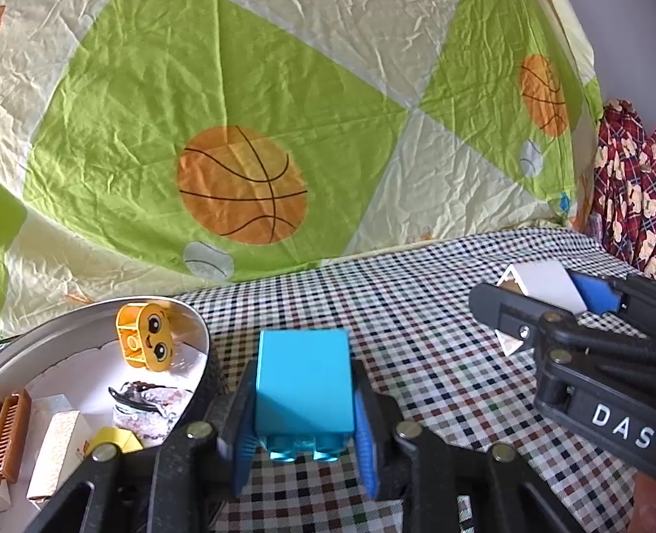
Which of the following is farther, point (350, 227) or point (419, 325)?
point (350, 227)

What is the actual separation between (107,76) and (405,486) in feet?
1.44

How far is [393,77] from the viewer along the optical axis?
0.37 m

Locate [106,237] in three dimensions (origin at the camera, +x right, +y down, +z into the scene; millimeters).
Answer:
(-287, -43, 344)

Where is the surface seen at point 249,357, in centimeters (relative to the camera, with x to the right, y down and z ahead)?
(-7.1, 8.2, 27.6)

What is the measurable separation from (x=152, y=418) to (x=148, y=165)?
28.6 centimetres

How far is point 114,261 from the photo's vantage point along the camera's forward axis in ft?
1.19

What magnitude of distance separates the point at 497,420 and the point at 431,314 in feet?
0.48

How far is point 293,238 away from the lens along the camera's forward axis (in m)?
0.42

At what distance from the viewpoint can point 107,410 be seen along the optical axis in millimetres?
200

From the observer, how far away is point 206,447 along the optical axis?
0.07 metres

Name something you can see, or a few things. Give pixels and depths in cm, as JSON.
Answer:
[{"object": "blue toy brick", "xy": [304, 382], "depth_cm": 9.8}, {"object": "checked tablecloth", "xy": [418, 350], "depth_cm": 26.3}, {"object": "yellow face brick", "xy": [147, 337], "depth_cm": 23.2}, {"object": "cream block", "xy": [58, 447], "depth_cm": 11.4}]

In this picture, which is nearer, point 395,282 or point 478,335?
point 478,335

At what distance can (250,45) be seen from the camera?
0.30 m

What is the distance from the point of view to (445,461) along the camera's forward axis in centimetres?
6.1

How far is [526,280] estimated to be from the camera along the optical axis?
12.1cm

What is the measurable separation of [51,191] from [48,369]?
0.740 feet

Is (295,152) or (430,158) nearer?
(295,152)
